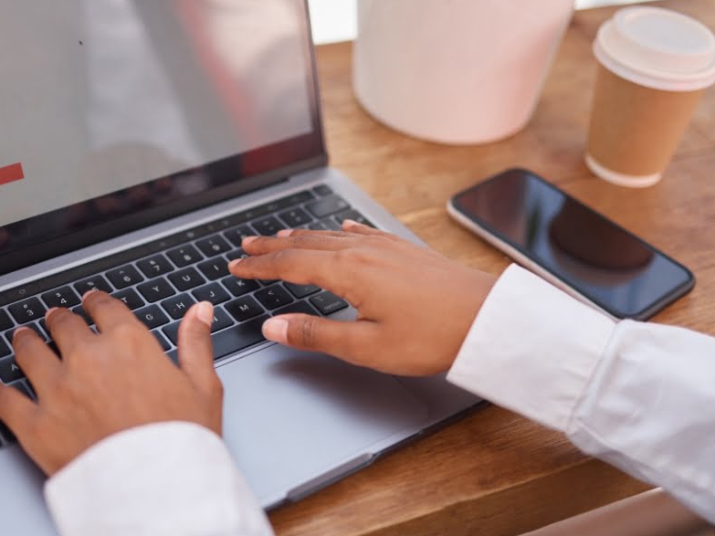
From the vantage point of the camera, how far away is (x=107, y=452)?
0.45m

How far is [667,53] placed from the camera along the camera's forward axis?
2.44 feet

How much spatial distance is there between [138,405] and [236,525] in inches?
3.7

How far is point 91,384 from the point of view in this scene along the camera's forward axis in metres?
0.50

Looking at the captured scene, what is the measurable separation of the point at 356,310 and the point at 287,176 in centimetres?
17

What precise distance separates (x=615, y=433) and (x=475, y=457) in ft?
0.29

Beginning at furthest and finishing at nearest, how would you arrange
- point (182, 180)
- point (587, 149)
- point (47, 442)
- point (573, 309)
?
point (587, 149), point (182, 180), point (573, 309), point (47, 442)

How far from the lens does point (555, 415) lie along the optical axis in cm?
56

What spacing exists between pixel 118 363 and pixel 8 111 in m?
0.21

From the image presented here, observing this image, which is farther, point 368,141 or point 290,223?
point 368,141

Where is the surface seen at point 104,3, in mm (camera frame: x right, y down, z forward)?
(-176, -185, 600)

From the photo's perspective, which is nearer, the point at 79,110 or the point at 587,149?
the point at 79,110

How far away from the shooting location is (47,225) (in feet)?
2.04

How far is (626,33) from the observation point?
770 millimetres

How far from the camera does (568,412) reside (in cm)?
55

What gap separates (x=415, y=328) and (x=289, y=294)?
0.11m

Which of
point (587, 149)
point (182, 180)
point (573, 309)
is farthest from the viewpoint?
point (587, 149)

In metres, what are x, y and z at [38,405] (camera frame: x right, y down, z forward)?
(-0.19, 0.08, 0.50)

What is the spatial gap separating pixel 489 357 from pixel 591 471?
115mm

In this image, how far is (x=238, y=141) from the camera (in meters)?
0.69

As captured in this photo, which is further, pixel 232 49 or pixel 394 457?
pixel 232 49

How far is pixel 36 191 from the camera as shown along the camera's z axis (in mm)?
612

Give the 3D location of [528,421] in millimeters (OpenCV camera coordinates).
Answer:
(116, 104, 598)
